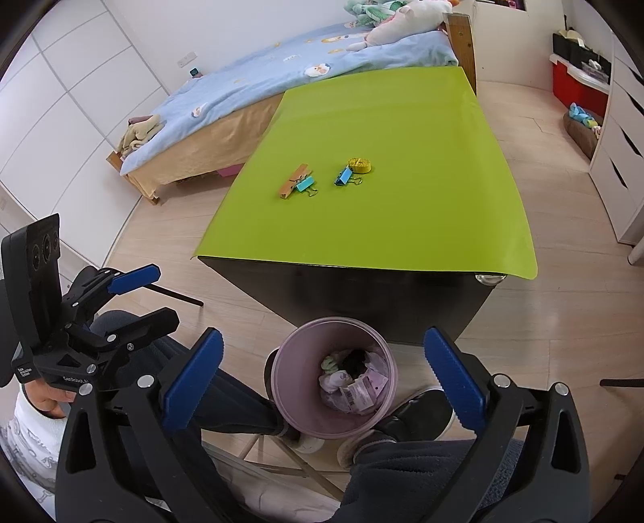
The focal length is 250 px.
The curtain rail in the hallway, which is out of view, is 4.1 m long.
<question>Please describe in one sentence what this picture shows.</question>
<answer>A gripper with blue-padded fingers is held before a green-topped table bearing a few small clips, with a bin in front of it and a bed behind it in a bright room.</answer>
<question>distance between pixel (269,464) and the yellow tape roll near (358,163)?</question>
<answer>27.8 inches</answer>
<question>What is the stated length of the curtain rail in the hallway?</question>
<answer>4.1 m</answer>
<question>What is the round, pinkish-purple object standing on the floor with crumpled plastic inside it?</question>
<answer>It is a waste bin.</answer>
<question>If I'm looking through this camera, how far away is the wooden clothespin near (294,180)?</question>
<answer>13.1 inches</answer>
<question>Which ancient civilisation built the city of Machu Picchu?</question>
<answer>Machu Picchu was built by the Inca civilisation.</answer>
<question>Depth to the yellow tape roll near (358,163), please.</question>
<answer>11.9 inches</answer>
